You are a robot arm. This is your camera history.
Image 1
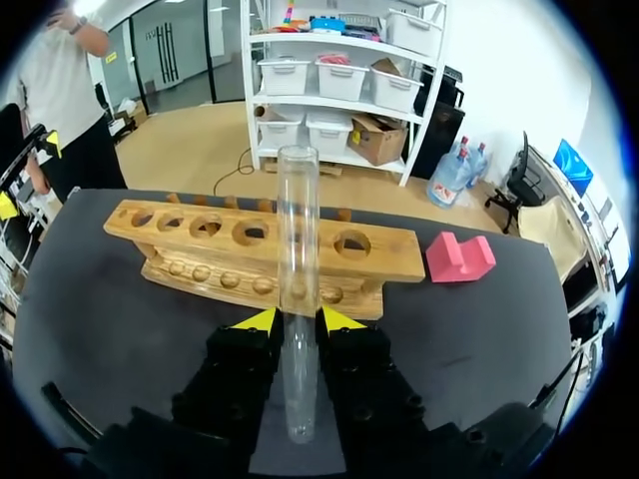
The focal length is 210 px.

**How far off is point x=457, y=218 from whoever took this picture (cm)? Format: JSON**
{"estimate_cm": 132.8}

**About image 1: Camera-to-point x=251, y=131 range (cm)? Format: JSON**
{"estimate_cm": 129.0}

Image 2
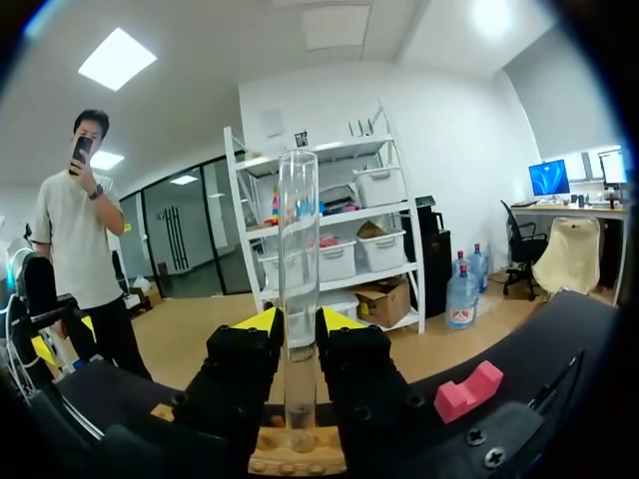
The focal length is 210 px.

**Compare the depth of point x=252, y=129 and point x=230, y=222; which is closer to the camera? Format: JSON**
{"estimate": "point x=252, y=129"}

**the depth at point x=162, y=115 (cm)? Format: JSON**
{"estimate_cm": 204.7}

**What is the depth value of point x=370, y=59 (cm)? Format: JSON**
{"estimate_cm": 156.2}

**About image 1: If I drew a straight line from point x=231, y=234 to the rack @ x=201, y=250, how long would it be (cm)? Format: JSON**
{"estimate_cm": 2.1}

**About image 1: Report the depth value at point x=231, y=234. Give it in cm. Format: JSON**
{"estimate_cm": 11.9}

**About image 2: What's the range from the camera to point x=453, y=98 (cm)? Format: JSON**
{"estimate_cm": 153.1}

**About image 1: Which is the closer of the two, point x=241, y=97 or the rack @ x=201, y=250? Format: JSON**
{"estimate": "rack @ x=201, y=250"}

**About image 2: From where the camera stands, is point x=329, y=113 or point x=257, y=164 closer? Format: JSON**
{"estimate": "point x=257, y=164"}

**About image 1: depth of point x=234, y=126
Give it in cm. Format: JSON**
{"estimate_cm": 206.0}

